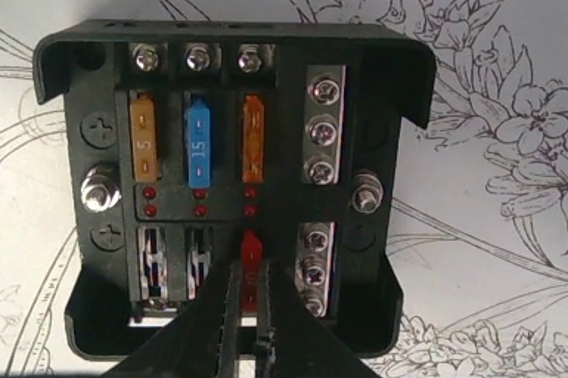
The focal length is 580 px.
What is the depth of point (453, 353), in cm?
20.0
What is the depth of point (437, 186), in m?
0.175
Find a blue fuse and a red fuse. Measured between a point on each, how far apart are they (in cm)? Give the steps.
Blue fuse: at (199, 114), depth: about 13.3 cm
Red fuse: at (253, 251), depth: about 14.5 cm
Gap in the image plane: about 3.5 cm
Depth gap = 14.5 - 13.3 = 1.2 cm
Distance = sqrt(gap in the image plane^2 + depth gap^2) = sqrt(3.5^2 + 1.2^2) = 3.7 cm
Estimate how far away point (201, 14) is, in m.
0.153
